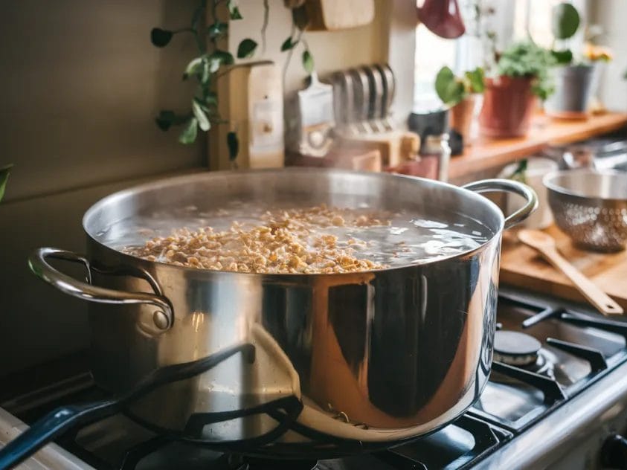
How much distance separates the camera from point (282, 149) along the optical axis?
1.57 m

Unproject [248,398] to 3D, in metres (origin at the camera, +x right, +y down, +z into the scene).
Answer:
(-0.07, 0.17, 0.87)

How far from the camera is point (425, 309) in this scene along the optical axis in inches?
34.7

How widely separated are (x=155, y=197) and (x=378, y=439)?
52 cm

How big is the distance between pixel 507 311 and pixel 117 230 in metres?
0.82

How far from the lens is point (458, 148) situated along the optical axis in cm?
203

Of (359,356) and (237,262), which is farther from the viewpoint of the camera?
(237,262)

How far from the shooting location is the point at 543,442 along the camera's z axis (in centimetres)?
109

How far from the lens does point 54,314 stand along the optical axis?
4.43 ft

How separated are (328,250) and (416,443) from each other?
0.29 m

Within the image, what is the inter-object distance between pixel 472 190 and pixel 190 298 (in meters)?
0.59

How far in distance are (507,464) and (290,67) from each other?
88cm

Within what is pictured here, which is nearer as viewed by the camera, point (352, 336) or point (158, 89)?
point (352, 336)

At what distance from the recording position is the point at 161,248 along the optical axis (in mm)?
1086

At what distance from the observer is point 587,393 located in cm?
124

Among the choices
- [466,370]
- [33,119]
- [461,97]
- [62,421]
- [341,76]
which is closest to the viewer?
[62,421]

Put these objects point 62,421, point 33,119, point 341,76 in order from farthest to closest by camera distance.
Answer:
point 341,76
point 33,119
point 62,421

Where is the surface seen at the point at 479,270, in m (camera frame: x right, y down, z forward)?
(0.19, 0.04, 0.94)

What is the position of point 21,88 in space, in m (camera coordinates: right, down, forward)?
(-0.43, -0.22, 1.23)

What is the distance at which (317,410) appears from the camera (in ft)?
2.88

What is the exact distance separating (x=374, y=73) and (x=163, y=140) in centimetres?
51

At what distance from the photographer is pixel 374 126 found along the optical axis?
1.76 metres

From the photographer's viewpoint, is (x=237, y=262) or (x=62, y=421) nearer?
(x=62, y=421)
